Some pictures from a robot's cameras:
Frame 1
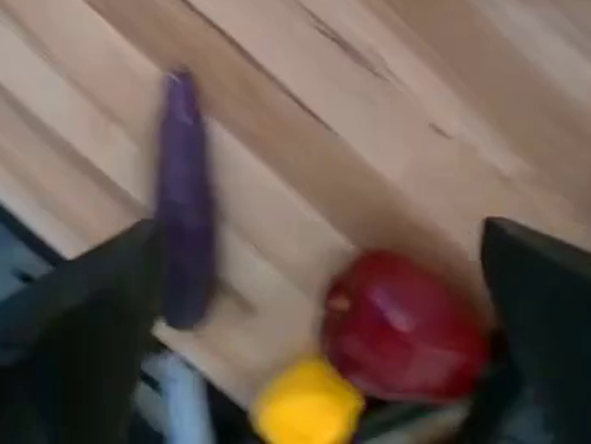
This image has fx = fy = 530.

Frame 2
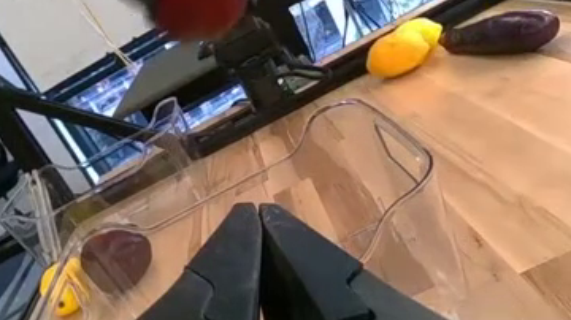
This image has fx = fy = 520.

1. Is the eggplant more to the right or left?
right
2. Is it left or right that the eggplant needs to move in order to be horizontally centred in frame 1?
right
